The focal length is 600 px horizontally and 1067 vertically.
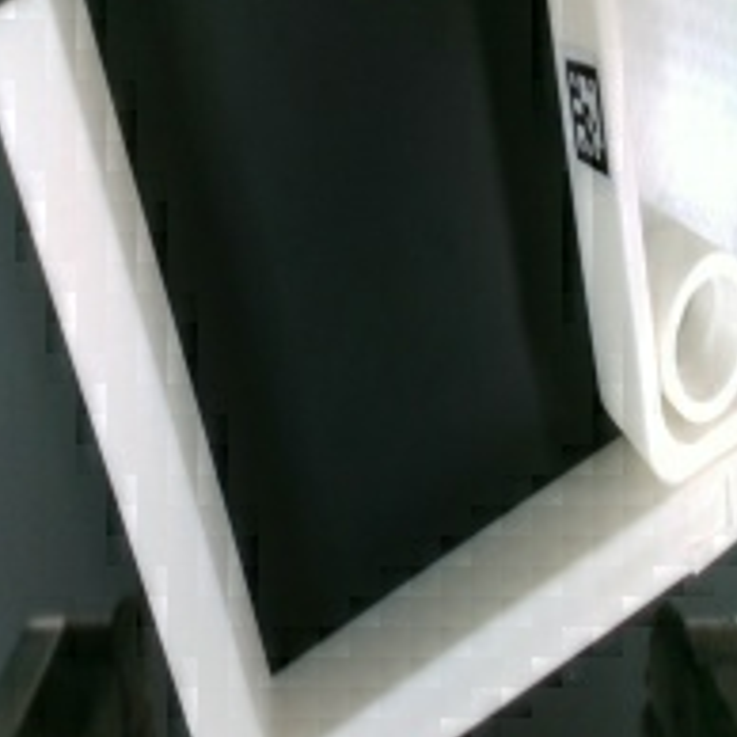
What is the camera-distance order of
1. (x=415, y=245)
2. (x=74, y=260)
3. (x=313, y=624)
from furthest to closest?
(x=313, y=624)
(x=415, y=245)
(x=74, y=260)

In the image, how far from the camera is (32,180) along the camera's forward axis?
0.507ft

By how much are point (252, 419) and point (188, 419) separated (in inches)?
0.99

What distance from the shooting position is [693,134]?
0.703 ft

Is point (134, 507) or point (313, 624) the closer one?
point (134, 507)

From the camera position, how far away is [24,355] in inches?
7.58

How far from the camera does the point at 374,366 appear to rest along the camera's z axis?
213 millimetres

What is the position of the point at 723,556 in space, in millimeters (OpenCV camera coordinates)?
(147, 44, 253)

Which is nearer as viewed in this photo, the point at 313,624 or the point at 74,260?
the point at 74,260

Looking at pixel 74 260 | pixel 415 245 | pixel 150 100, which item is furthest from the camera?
pixel 415 245

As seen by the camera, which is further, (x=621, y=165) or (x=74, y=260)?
(x=621, y=165)

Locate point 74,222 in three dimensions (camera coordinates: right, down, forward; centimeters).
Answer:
(-7.9, -2.2, 15.9)

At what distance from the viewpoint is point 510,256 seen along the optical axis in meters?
0.214

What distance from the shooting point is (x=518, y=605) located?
8.27 inches

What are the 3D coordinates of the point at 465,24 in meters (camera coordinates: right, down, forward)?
(0.032, -0.063, 0.195)

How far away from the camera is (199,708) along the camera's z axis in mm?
193

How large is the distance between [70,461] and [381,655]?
114 millimetres

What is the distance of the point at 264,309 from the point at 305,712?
0.082 m

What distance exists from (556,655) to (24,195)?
187 mm

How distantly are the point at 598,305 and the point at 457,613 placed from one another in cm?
8.0

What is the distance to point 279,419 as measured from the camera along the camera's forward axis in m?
0.211

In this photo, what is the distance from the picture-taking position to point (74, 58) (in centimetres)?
15.7

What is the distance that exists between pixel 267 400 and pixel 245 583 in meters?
0.040
